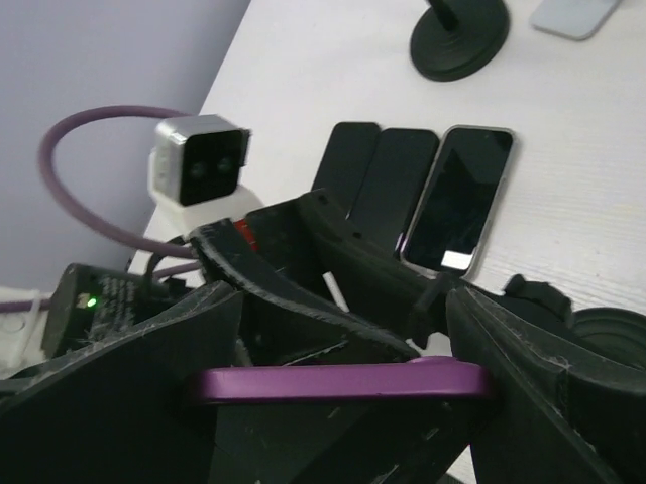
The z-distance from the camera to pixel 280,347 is 201 millimeters.
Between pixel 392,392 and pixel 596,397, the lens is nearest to pixel 596,397.
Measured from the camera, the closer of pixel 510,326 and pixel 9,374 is pixel 510,326.
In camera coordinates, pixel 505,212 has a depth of 382 millimeters.
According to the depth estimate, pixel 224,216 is 250 millimeters from the camera.
